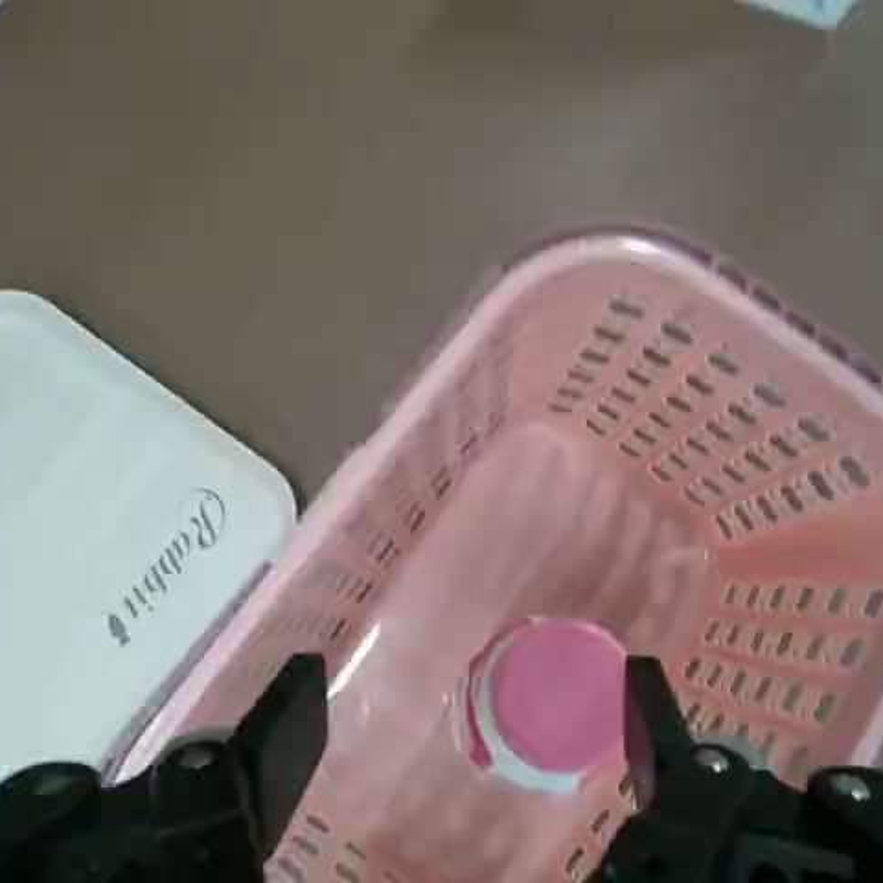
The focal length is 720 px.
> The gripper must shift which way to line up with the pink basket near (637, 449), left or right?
It's right for the pink basket near (637, 449).
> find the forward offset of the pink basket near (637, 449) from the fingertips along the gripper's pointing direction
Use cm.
About 23 centimeters, forward only.
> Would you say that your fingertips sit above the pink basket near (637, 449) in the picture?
No.
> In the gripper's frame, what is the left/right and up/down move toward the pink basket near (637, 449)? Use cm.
You'd move 7 centimeters right and 2 centimeters up.
